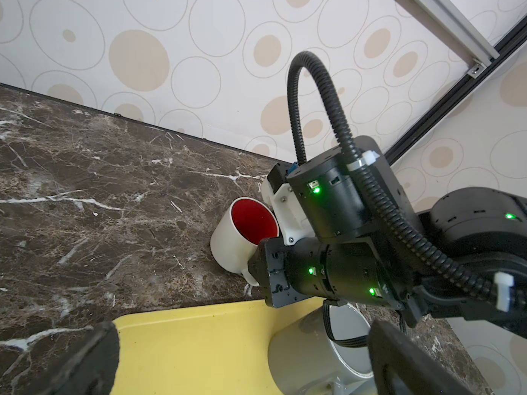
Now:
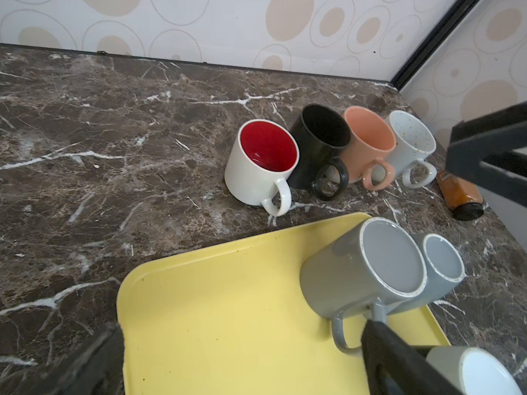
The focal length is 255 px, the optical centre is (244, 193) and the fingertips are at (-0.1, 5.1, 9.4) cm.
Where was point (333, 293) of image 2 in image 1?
[297, 370]
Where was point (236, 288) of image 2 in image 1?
[207, 354]
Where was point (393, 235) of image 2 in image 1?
[353, 318]
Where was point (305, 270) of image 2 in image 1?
[273, 344]
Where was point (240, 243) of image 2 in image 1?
[217, 308]
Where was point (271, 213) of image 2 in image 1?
[248, 283]
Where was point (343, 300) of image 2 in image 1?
[306, 378]
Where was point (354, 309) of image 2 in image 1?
[315, 388]
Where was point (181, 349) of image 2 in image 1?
out of view
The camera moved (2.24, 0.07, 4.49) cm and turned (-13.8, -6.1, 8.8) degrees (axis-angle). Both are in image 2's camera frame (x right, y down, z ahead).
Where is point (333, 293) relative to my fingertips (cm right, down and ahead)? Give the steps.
Match in image 1: (297, 370)
Lens distortion: small, but non-square pixels can throw off triangulation
Depth by eye ≈ 27.4 cm
Right of the camera ≈ 9.6 cm
Down from the camera ≈ 10.1 cm
Offset = (right, down, depth) - fingertips = (9.6, 10.1, 27.4) - (-0.1, 5.1, 9.4) = (9.7, 5.0, 18.0) cm
Would the fingertips close on that exact spot? no
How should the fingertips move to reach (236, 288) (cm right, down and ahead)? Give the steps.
Match in image 1: (207, 354)
Lens distortion: small, but non-square pixels can throw off triangulation
Depth by eye ≈ 29.9 cm
Right of the camera ≈ -0.9 cm
Down from the camera ≈ 10.4 cm
Offset = (right, down, depth) - fingertips = (-0.9, 10.4, 29.9) - (-0.1, 5.1, 9.4) = (-0.8, 5.3, 20.5) cm
Would the fingertips close on that exact spot? no
